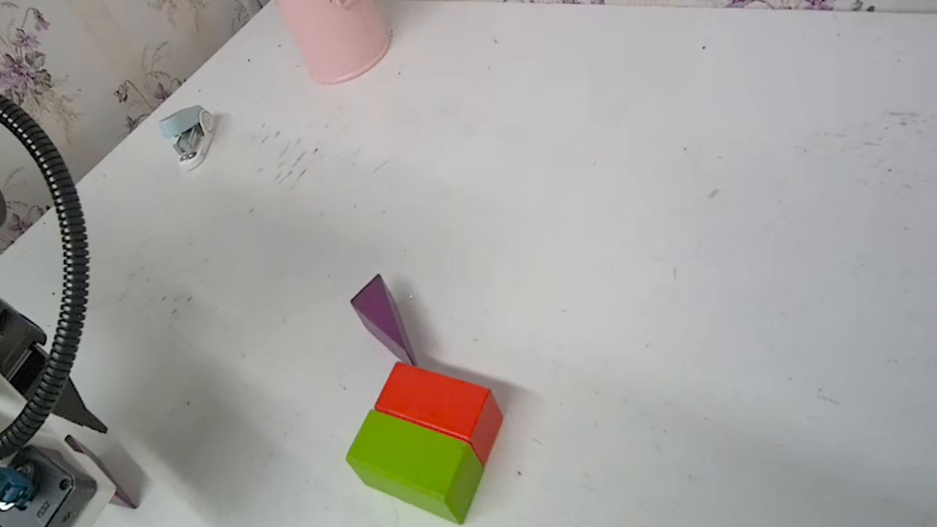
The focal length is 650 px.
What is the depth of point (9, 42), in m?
0.703
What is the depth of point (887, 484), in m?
0.274
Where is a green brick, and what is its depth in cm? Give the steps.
Location: (408, 460)
Edges: (355, 439), (476, 488)
Apparent span = √((476 − 355)² + (488 − 439)²) = 131 px
Real span ≈ 6.6 cm
Distance from the camera = focal length × real span ÷ apparent span = 650 × 6.6 ÷ 131 = 32.7 cm
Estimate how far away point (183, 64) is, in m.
0.855
